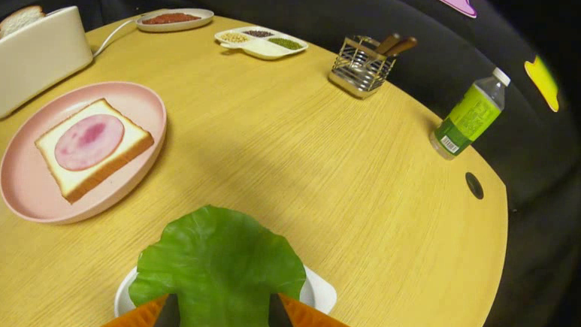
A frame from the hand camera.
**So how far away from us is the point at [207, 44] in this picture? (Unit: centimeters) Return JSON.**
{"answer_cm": 42.4}

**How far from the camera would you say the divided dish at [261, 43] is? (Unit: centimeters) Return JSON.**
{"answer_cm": 42.1}

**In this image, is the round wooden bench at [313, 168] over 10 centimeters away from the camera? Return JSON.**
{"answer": true}

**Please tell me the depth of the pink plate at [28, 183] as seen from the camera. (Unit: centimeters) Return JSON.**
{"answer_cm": 15.4}

